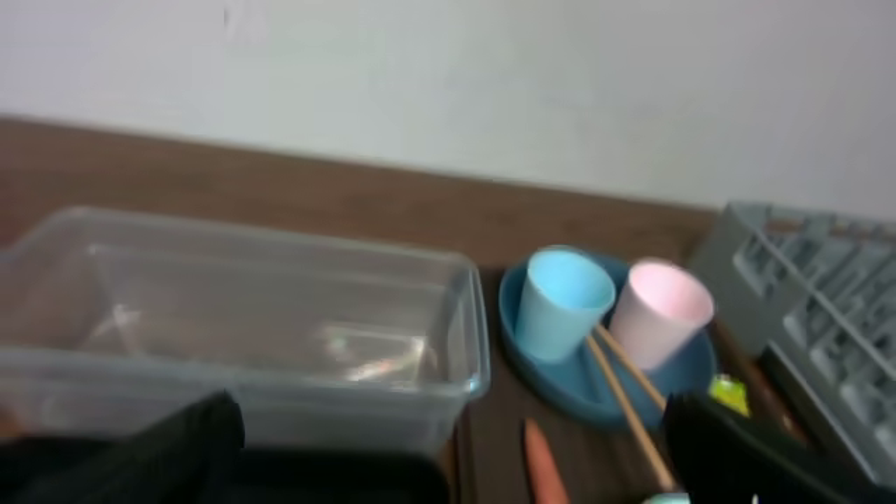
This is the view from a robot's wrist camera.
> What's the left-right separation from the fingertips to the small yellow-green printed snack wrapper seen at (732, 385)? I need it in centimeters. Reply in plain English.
The side offset from the fingertips to the small yellow-green printed snack wrapper seen at (732, 385) works out to 26.7 cm right.
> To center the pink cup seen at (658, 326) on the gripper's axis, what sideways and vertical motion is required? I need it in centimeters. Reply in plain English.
Aligning the claw with the pink cup seen at (658, 326) in the tool frame takes 17.6 cm right and 15.3 cm down.
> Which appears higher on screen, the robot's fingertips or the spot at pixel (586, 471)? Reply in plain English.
In the camera image, the robot's fingertips appear higher than the spot at pixel (586, 471).
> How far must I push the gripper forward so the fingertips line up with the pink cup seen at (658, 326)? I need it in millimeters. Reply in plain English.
In the gripper's forward direction, the gap from the tips to the pink cup seen at (658, 326) measures 247 mm.
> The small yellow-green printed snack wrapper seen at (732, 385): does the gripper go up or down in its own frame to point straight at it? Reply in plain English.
To aim directly at the small yellow-green printed snack wrapper seen at (732, 385), the end effector must shift, in its own frame, down.
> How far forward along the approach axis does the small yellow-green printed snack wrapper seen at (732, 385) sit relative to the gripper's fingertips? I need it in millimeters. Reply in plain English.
The approach-axis offset between the TCP and the small yellow-green printed snack wrapper seen at (732, 385) is 259 mm.
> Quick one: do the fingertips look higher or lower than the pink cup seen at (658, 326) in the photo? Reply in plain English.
In the photo, the fingertips appear lower than the pink cup seen at (658, 326).
